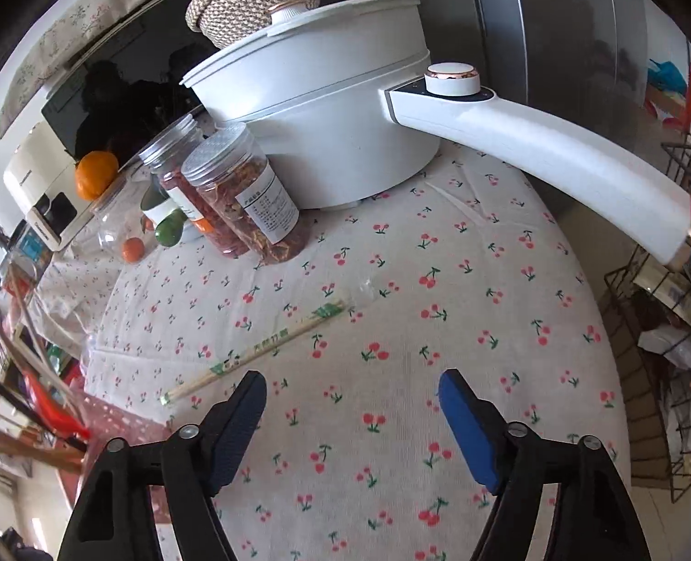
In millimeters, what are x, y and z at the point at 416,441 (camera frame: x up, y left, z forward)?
(-90, -40, 137)

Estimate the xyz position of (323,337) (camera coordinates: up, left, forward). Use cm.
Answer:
(-4.0, 1.6, 19.5)

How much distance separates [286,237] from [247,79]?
0.445 ft

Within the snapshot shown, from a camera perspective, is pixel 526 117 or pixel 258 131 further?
pixel 258 131

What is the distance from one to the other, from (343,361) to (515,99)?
15.53 inches

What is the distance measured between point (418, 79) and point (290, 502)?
0.304 metres

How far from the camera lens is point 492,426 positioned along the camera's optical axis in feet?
0.222

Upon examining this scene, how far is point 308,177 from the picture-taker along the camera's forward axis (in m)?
0.221

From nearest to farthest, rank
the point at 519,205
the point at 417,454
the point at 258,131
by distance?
the point at 417,454 < the point at 258,131 < the point at 519,205

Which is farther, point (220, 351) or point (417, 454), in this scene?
point (220, 351)

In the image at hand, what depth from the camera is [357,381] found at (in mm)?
170

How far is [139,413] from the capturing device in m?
0.206

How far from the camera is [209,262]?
0.290 metres

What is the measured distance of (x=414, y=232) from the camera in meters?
0.223

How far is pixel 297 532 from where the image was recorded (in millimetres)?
119

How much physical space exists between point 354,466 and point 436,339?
3.67 inches

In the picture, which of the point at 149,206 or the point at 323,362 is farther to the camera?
the point at 149,206

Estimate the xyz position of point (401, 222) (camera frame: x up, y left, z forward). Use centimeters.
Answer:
(5.0, -4.7, 23.3)

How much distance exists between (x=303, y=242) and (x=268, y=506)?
0.214 meters

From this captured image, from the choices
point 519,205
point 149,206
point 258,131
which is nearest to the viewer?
point 258,131

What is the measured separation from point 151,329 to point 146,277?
0.104 metres

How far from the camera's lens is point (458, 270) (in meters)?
0.191

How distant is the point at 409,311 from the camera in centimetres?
18.6
